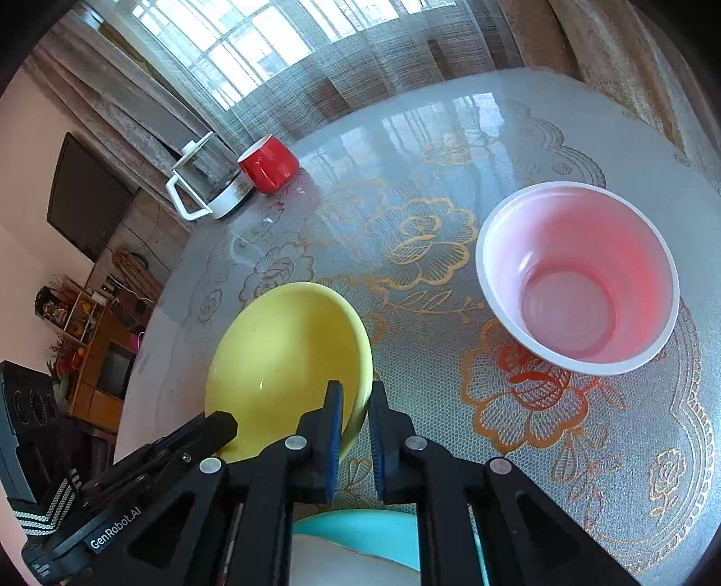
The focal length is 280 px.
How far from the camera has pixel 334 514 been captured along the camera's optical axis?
0.426 ft

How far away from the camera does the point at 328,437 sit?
8.3 centimetres

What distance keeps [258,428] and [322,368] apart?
58mm

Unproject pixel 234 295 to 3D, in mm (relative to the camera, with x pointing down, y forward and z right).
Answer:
(-24, 329, -153)

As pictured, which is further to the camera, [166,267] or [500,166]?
[166,267]

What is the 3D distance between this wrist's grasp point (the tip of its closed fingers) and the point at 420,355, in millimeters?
61

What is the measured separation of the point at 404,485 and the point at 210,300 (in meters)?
0.37

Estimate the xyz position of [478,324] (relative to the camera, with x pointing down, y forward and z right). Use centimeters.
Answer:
(0.6, 16.3, 7.8)

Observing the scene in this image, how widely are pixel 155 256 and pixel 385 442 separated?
73.63 inches

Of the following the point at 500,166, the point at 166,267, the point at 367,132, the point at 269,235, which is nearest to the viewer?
the point at 500,166

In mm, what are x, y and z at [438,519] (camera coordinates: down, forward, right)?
(47, 49, 19)

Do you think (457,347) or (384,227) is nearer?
(457,347)

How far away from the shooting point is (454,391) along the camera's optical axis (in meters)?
0.15

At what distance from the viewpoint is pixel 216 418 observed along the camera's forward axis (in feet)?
0.45

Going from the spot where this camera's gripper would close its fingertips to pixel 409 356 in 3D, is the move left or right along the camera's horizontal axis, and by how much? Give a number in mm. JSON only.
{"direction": "right", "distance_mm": 34}

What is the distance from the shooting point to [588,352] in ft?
0.38

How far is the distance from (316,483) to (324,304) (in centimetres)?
10.6

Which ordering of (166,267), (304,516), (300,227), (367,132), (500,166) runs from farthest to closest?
(166,267) > (367,132) > (300,227) > (500,166) > (304,516)

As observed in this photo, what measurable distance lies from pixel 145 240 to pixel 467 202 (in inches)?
69.41

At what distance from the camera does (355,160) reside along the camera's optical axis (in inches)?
14.15

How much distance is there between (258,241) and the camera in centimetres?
37.1

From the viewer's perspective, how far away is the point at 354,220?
28.1 cm

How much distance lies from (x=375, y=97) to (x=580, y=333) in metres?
0.87

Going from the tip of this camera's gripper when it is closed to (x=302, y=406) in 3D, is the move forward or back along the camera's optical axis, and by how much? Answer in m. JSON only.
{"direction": "forward", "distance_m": 0.038}

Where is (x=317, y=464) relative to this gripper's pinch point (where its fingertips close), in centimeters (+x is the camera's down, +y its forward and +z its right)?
(0.8, -5.6, -1.2)

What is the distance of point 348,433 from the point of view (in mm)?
109

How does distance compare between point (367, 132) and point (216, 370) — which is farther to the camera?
point (367, 132)
